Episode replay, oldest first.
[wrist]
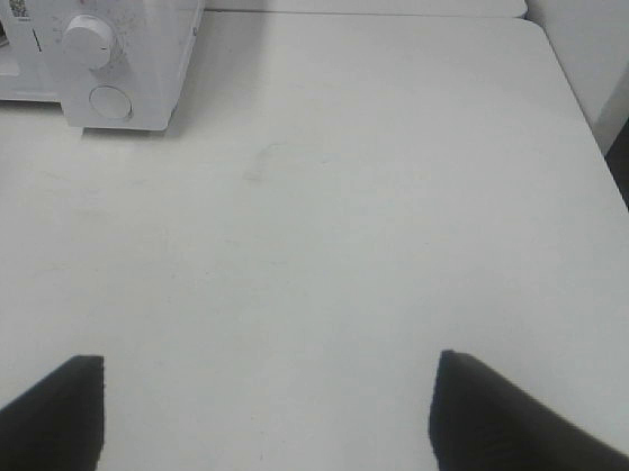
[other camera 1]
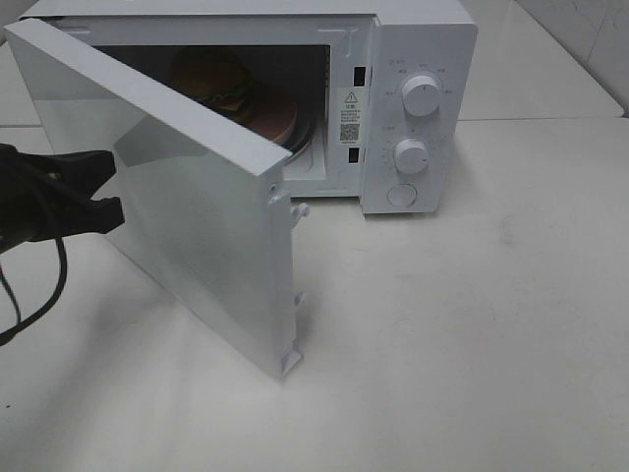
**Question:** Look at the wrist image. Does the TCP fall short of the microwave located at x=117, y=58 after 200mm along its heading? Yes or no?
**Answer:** yes

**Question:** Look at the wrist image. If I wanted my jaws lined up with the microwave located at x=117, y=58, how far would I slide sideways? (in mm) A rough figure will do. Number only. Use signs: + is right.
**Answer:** -116

